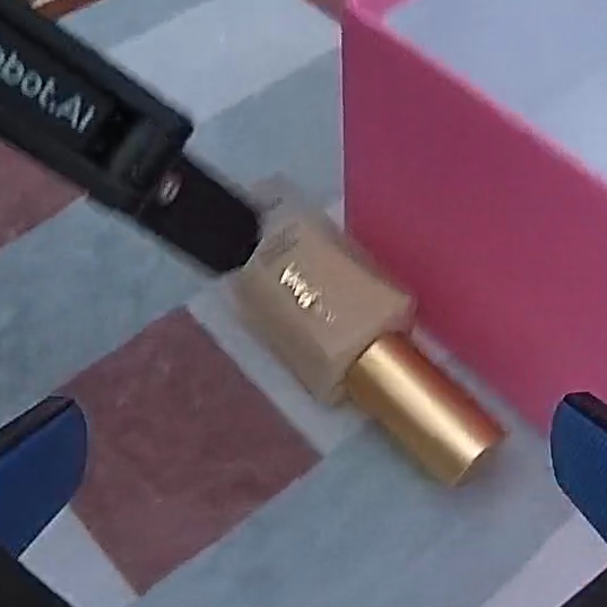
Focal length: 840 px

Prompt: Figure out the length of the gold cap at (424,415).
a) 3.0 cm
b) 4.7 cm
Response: b

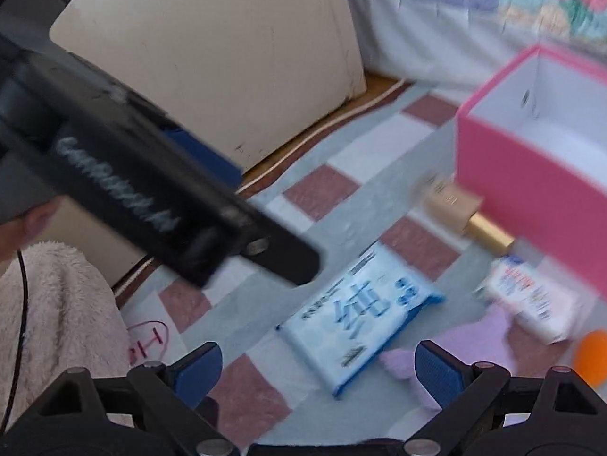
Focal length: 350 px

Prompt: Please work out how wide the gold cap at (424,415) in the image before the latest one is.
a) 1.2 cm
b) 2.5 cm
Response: b

